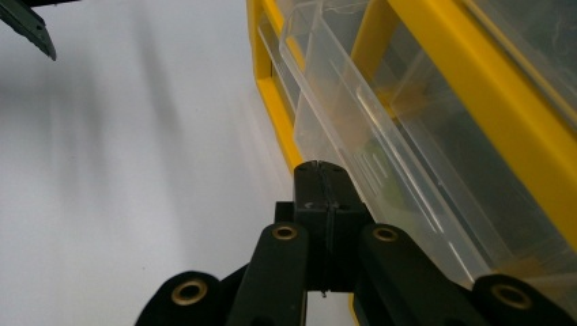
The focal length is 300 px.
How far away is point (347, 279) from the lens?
0.08m

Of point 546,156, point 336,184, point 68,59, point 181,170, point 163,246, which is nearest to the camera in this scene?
point 546,156

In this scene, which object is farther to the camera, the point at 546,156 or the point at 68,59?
the point at 68,59

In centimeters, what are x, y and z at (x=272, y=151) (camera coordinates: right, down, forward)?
(-1.6, -1.2, 30.3)

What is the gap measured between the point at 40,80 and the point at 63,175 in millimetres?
124

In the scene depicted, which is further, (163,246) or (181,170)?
(181,170)

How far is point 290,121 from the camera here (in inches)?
11.36

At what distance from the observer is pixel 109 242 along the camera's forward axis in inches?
9.94

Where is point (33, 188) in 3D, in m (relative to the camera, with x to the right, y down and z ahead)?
(-0.232, 0.023, 0.267)

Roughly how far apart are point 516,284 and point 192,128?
29.3 cm

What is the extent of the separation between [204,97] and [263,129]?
3.00 inches

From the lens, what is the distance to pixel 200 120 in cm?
31.2

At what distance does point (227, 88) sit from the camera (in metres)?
0.33

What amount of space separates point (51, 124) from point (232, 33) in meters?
0.22

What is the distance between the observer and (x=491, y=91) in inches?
2.90

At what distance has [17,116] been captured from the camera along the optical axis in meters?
0.30

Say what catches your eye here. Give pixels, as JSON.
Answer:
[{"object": "clear drawer", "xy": [354, 122]}]

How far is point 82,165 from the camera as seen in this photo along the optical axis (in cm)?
28.0
